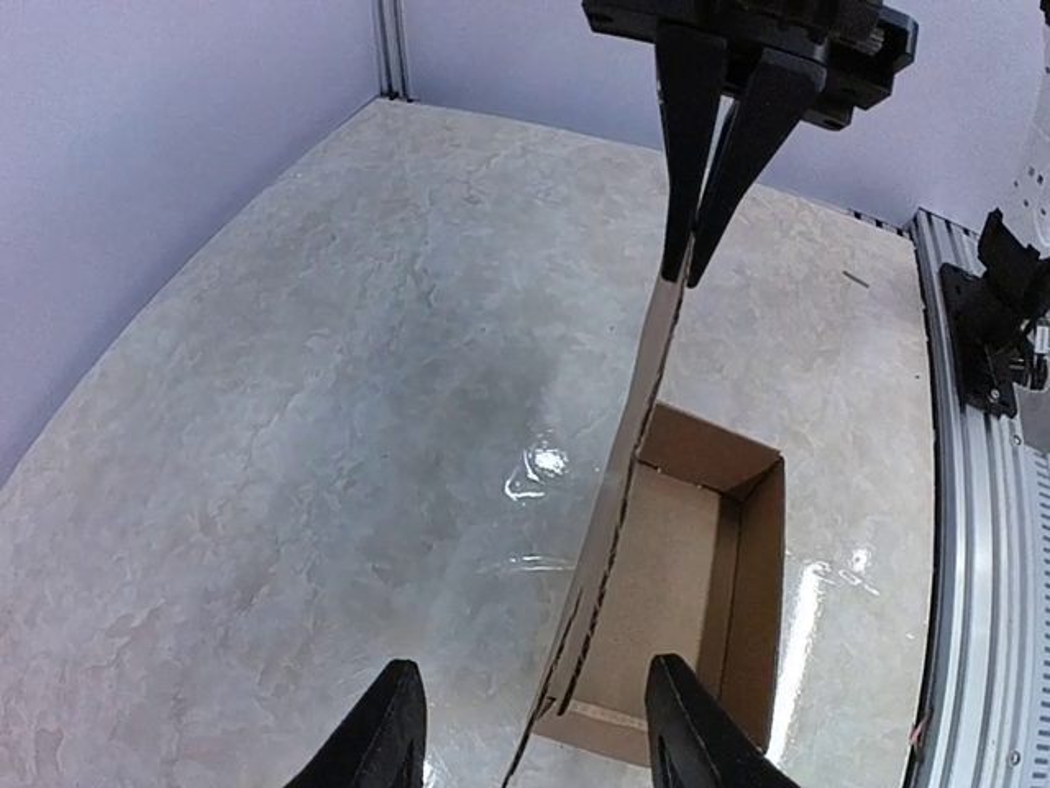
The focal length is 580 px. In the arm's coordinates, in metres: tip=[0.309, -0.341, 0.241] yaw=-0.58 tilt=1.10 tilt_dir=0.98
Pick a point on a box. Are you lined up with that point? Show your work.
Box: at (680, 570)
Where the gripper would land if it went straight down: (531, 742)
Gap right in the image ≈ 0.087 m
Gap up in the image ≈ 0.092 m
Image right, in the arm's axes = (cos(yaw), sin(yaw)) = (cos(-0.58), sin(-0.58)) = (0.836, -0.548)
Image up, in the arm's axes = (-sin(yaw), cos(yaw)) = (0.548, 0.836)
Move = gap right * image right + gap up * image up = 0.087 * (0.836, -0.548) + 0.092 * (0.548, 0.836) = (0.123, 0.029) m
Target = tip + move = (0.309, -0.341) + (0.123, 0.029) = (0.432, -0.312) m
Length of the move = sqrt(0.123^2 + 0.029^2) = 0.126 m
Lined up (within 0.02 m)? 0.126 >= 0.02, so no
